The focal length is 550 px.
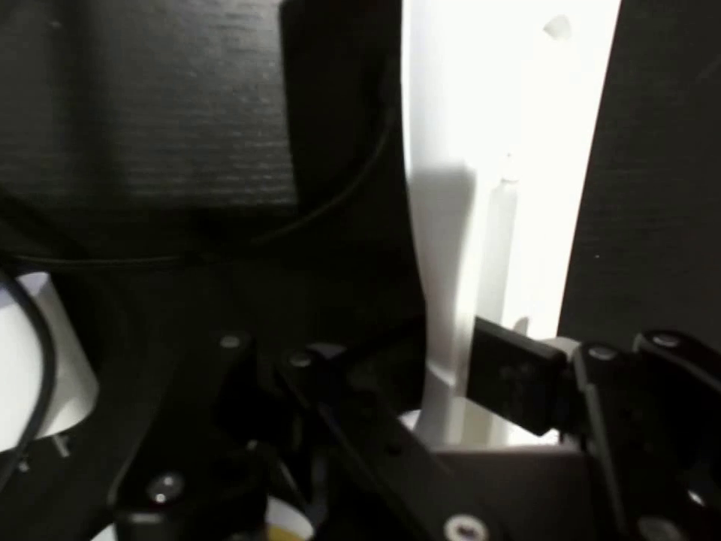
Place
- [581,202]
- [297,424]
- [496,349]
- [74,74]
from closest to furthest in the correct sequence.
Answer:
1. [297,424]
2. [496,349]
3. [74,74]
4. [581,202]

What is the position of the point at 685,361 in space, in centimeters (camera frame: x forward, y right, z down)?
(12.1, 6.9, 1.9)

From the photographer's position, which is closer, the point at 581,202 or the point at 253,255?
the point at 253,255

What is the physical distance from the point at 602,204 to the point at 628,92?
0.141 ft

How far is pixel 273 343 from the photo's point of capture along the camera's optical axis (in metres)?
0.20

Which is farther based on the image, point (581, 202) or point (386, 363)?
point (581, 202)

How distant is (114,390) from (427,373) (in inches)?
4.82

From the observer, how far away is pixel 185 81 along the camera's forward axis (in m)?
0.16

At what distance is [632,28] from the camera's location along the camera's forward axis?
205 millimetres

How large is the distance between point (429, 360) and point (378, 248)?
0.268ft

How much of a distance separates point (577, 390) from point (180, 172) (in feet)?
0.42

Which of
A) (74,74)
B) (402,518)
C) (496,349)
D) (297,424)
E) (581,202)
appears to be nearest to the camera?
(402,518)

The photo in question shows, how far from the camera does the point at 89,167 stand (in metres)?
0.16

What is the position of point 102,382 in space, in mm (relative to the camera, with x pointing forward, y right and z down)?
(185, -89, 38)

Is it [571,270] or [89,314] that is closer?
[89,314]

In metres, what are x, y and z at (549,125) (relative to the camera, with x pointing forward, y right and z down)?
(0.145, 0.048, -0.037)

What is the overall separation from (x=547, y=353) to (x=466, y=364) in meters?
0.02

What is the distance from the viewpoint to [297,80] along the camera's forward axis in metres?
0.17

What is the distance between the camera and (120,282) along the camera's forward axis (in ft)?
0.58

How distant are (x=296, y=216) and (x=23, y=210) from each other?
84mm

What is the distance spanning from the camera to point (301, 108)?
177 millimetres

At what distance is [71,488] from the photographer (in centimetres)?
19.4

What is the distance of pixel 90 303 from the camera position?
17.6 centimetres
